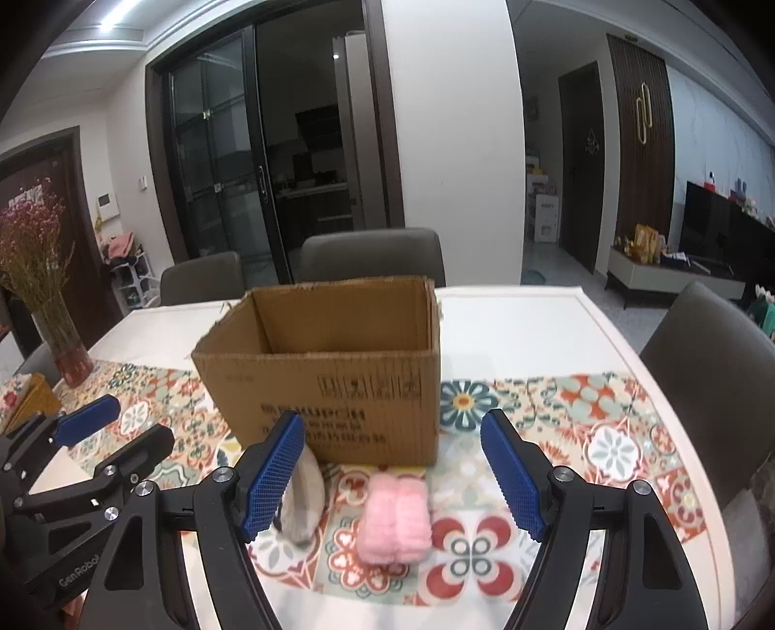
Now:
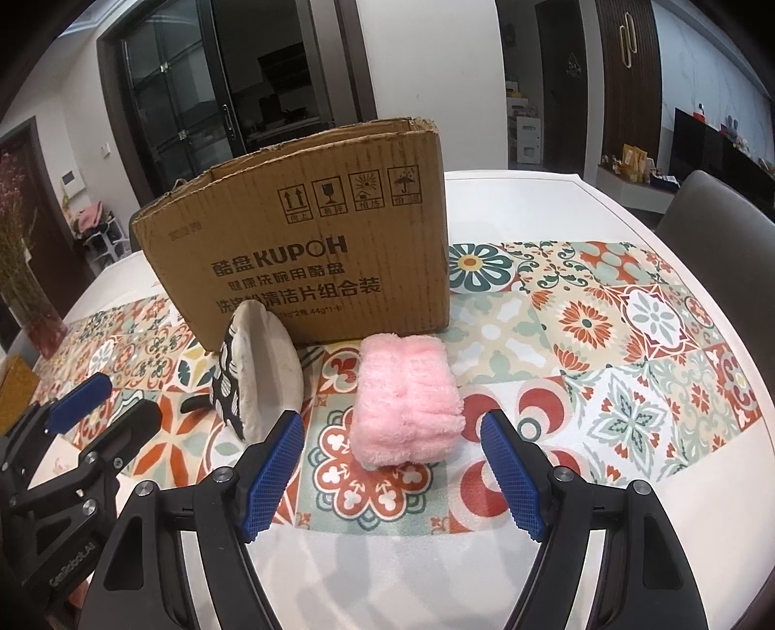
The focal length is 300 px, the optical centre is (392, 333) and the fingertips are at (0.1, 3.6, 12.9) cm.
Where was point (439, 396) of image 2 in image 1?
[416, 528]
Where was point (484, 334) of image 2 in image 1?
[462, 470]
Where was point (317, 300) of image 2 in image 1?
[339, 441]
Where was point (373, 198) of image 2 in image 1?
[386, 393]
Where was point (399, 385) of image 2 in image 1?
[392, 519]
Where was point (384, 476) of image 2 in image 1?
[377, 566]
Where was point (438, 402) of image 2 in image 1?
[415, 531]
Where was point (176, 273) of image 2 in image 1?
[227, 400]
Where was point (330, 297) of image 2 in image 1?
[349, 441]
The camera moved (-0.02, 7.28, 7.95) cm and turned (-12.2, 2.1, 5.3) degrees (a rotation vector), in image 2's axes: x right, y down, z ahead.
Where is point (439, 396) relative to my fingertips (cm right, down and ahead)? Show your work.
In image 1: (416, 528)
Lens distortion: too large to triangulate
Depth by eye ≈ 14.4 cm
Right of the camera = (x - centre x) * depth / focal length = (439 - 392) * 14.4 / 300 = 2.3 cm
Down from the camera = (y - centre y) * depth / focal length = (396 - 333) * 14.4 / 300 = 3.0 cm
Offset = (right, down, depth) - fingertips = (2.3, 3.0, 14.4) - (0.1, 3.6, 12.9) = (2.2, -0.6, 1.5) cm
Between the fingers? no
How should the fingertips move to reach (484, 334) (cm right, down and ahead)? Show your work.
In image 1: (462, 470)
Lens distortion: too large to triangulate
Depth by eye ≈ 23.2 cm
Right of the camera ≈ 7.4 cm
Down from the camera ≈ 0.0 cm
Offset = (right, down, depth) - fingertips = (7.4, 0.0, 23.2) - (0.1, 3.6, 12.9) = (7.3, -3.6, 10.3) cm
Between the fingers? no
